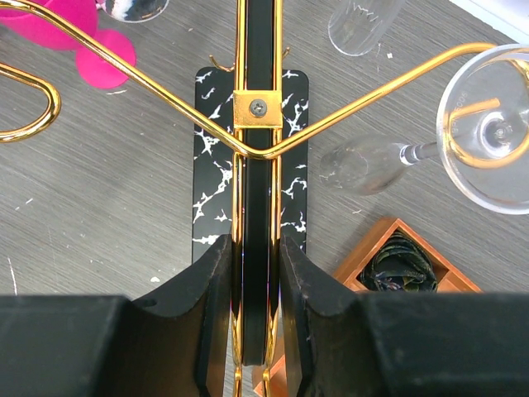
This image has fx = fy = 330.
Query: State the distance between the gripper fingertips and the pink cup. No need to be exact.
Result: 28 centimetres
